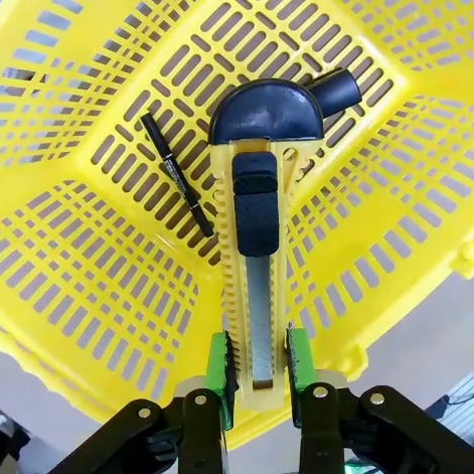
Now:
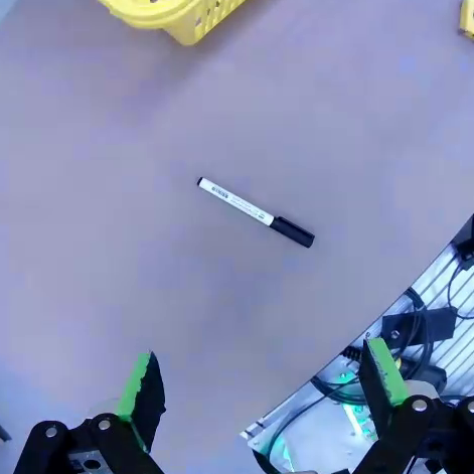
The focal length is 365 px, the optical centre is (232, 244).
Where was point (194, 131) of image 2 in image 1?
hidden
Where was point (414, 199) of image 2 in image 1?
[412, 379]
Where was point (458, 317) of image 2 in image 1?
[448, 404]
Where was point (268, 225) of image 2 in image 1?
hidden
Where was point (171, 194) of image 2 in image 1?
hidden
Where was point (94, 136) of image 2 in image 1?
hidden
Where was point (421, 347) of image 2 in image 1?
hidden
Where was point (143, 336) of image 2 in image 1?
hidden
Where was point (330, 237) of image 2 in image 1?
hidden
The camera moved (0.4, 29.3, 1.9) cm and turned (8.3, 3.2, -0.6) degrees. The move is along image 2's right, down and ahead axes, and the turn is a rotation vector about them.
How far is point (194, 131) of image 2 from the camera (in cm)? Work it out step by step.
Same point in image 1: hidden, so can't triangulate
Estimated depth ≈ 36.5 cm
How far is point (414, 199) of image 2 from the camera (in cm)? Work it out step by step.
Same point in image 1: (412, 379)
Lens distortion: too large to triangulate
Estimated depth ≈ 38.4 cm
